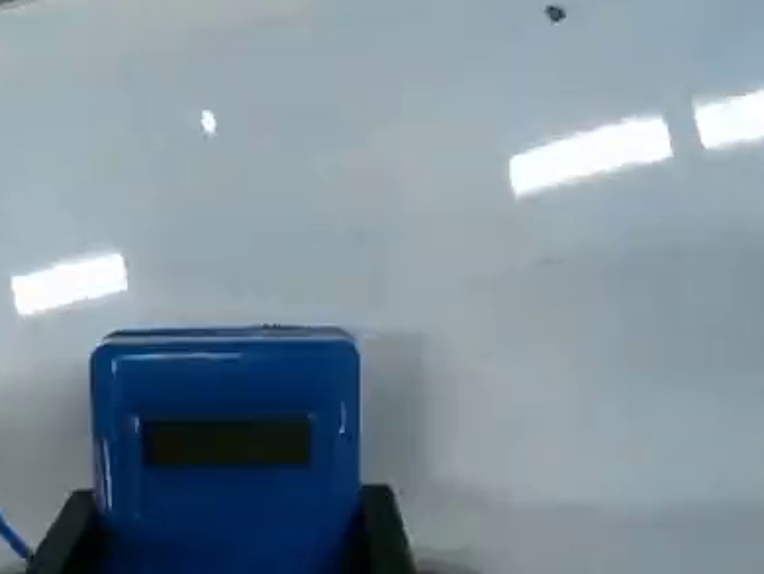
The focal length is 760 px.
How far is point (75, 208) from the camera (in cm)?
18.6
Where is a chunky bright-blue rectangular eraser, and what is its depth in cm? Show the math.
Pixel: (226, 430)
Edges: (102, 521), (349, 521)
Size in pixels = 349 - 102 = 247 px
Real size ≈ 4.4 cm
Depth = focal length · real size / size in pixels = 760 · 4.4 / 247 = 13.5 cm
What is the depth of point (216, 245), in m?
0.18
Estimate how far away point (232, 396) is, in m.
0.13
